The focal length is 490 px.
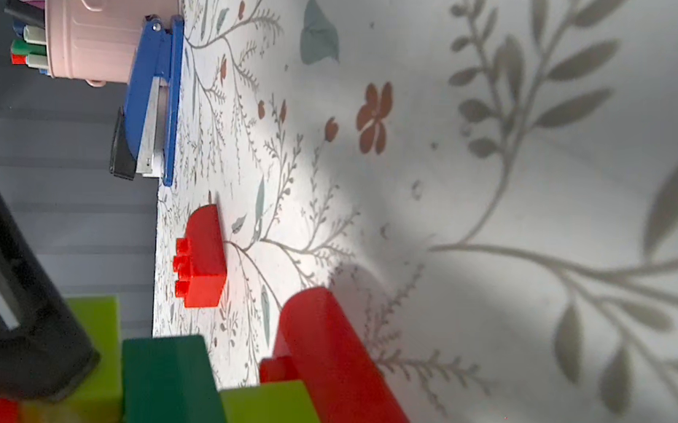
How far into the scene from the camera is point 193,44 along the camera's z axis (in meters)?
0.329

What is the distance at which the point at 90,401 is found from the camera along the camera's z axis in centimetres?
8.9

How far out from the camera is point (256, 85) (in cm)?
19.5

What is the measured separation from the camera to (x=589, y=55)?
0.223ft

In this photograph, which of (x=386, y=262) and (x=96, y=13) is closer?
(x=386, y=262)

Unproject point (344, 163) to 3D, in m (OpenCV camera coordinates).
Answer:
(0.000, -0.011, 0.126)

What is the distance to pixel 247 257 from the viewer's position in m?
0.206

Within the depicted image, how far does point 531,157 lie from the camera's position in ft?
0.247

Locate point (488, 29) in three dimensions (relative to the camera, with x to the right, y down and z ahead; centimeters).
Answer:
(2.2, -2.6, 8.3)

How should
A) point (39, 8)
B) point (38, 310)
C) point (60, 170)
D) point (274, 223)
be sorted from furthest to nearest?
point (60, 170), point (39, 8), point (274, 223), point (38, 310)

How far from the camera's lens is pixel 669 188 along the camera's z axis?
2.35 inches

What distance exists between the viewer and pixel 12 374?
8.6 centimetres

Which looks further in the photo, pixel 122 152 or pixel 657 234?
pixel 122 152

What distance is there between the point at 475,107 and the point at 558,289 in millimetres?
30

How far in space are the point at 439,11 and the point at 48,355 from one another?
9.8 centimetres

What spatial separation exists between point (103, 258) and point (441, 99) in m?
0.628

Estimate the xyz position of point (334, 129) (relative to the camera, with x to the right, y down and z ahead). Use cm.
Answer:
(-0.3, -2.0, 13.2)

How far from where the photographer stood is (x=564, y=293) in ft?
0.230

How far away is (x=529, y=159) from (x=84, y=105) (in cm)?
59.7

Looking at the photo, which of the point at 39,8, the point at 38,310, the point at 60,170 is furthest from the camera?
the point at 60,170

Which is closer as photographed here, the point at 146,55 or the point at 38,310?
the point at 38,310

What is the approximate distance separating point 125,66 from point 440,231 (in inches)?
16.63

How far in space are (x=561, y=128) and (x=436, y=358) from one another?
0.140ft
